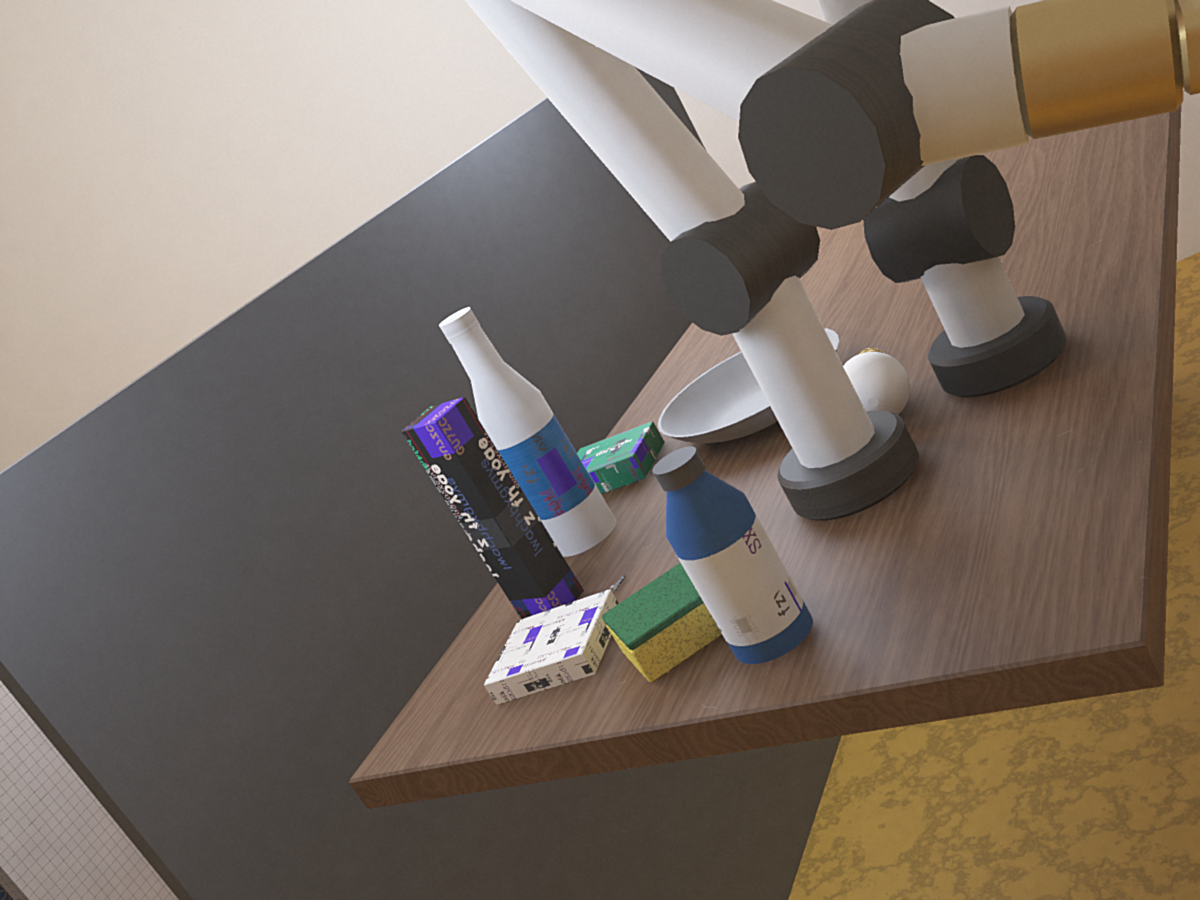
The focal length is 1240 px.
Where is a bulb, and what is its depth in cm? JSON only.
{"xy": [879, 381], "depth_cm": 97.2}
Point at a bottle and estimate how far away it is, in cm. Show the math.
Position in the image: (531, 442)
Opposite edges: (453, 314), (594, 544)
Span in the image = sqrt((594 - 453)^2 + (544 - 314)^2) = 270 px
Actual span ≈ 23.4 cm
Depth = focal length * actual span / span in the image = 1240 * 23.4 / 270 = 107.5 cm
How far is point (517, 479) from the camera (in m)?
1.08
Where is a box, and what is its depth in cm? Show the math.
Position in the image: (492, 508)
Opposite edges: (429, 408), (553, 607)
Span in the image = sqrt((553 - 429)^2 + (607 - 408)^2) = 234 px
Actual span ≈ 18.6 cm
Depth = focal length * actual span / span in the image = 1240 * 18.6 / 234 = 98.6 cm
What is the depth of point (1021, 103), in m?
0.52
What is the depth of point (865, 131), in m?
0.52
